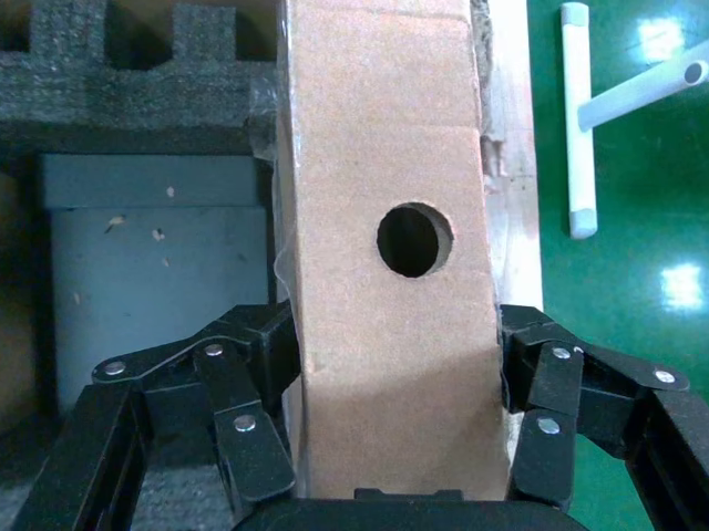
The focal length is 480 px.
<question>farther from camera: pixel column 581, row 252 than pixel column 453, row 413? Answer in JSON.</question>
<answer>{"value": true}</answer>
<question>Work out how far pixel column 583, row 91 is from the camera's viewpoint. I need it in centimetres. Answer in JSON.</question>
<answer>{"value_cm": 100.4}</answer>
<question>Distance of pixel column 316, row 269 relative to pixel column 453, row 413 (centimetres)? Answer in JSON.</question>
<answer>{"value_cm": 5.1}</answer>
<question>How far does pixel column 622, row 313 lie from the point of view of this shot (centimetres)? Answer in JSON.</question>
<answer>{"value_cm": 107.4}</answer>
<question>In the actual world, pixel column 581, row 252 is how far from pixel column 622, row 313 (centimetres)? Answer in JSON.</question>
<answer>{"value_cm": 17.5}</answer>
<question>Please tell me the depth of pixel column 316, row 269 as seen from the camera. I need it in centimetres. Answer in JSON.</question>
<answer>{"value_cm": 12.1}</answer>
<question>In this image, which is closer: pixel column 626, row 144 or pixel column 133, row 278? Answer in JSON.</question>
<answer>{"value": "pixel column 133, row 278"}</answer>
